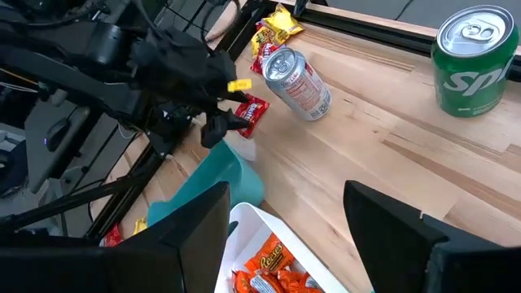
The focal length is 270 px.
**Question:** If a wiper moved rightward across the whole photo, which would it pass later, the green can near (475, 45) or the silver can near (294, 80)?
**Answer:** the green can

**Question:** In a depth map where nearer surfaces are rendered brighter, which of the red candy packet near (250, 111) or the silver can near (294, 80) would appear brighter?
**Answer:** the silver can

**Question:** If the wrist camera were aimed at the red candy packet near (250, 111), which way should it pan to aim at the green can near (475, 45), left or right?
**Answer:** right

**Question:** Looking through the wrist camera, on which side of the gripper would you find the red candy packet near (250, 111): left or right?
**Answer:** left

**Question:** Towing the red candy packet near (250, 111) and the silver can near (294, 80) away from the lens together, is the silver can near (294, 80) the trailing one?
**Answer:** yes

